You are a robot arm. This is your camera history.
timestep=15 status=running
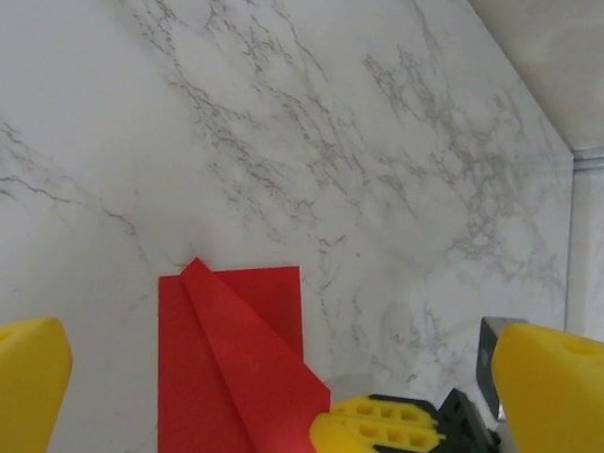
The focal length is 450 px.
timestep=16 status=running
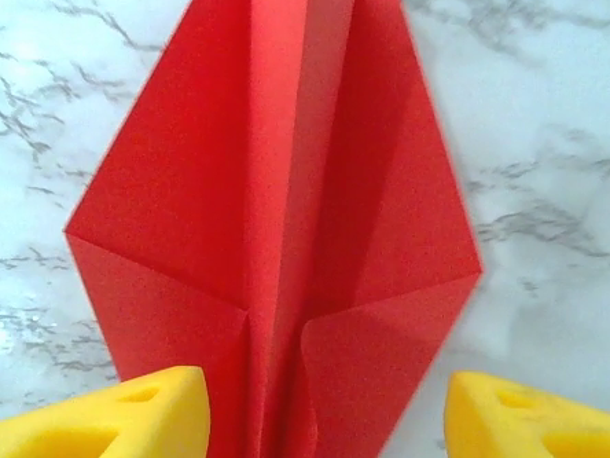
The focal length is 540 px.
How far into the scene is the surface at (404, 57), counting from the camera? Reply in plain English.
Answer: Close to 0.167 metres.
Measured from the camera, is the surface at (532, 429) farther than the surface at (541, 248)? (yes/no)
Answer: no
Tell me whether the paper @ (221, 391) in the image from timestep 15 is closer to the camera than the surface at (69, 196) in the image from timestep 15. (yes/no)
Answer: no
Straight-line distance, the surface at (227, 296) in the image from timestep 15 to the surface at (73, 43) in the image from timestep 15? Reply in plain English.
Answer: Just about 0.141 metres.
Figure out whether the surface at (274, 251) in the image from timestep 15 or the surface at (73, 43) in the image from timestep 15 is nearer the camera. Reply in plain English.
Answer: the surface at (73, 43) in the image from timestep 15
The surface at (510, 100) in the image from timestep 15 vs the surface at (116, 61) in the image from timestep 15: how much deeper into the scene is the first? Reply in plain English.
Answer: 0.360 metres behind.
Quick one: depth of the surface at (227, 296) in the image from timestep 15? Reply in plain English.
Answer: I'd estimate 0.236 metres.
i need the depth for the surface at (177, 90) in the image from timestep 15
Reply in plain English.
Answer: It's 0.227 metres away.
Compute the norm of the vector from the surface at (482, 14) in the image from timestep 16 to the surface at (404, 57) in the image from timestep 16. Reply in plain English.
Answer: 0.033 metres
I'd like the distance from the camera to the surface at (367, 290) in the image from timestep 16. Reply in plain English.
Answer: Depth: 0.158 metres.
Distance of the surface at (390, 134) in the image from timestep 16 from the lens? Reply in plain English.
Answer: I'd estimate 0.165 metres.
